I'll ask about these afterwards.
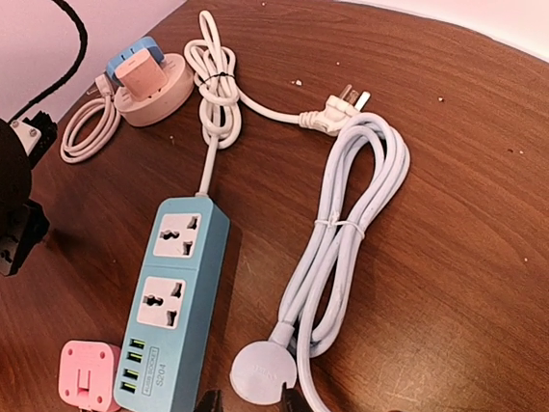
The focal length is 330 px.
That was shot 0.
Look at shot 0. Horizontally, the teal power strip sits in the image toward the left.
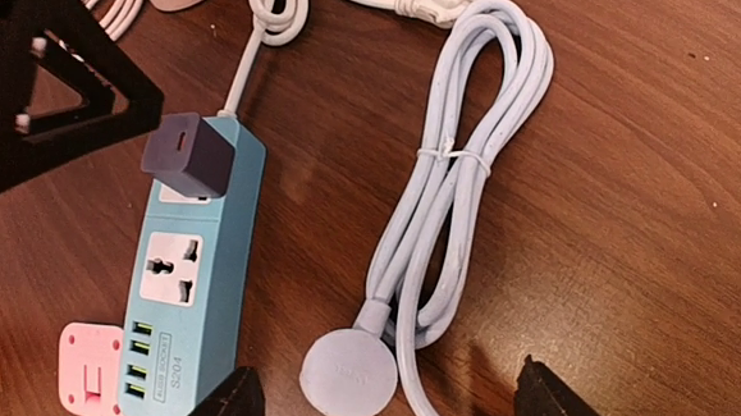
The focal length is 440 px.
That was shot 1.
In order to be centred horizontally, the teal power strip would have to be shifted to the right.
